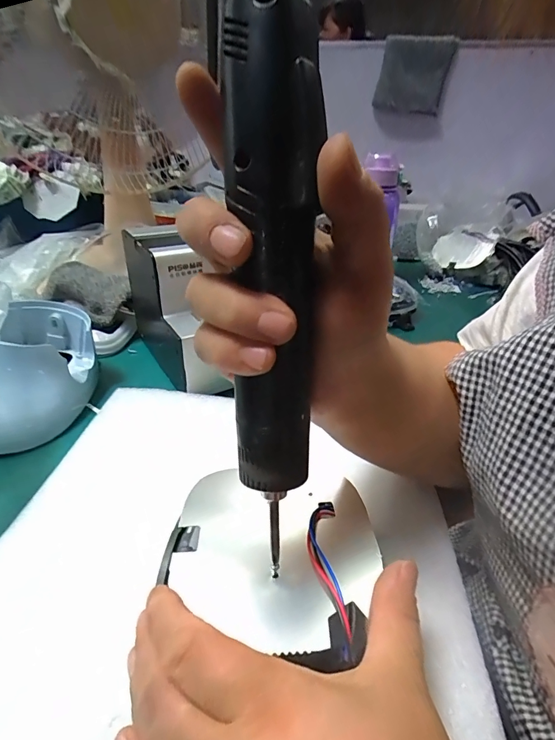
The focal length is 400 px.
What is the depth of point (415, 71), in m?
0.82
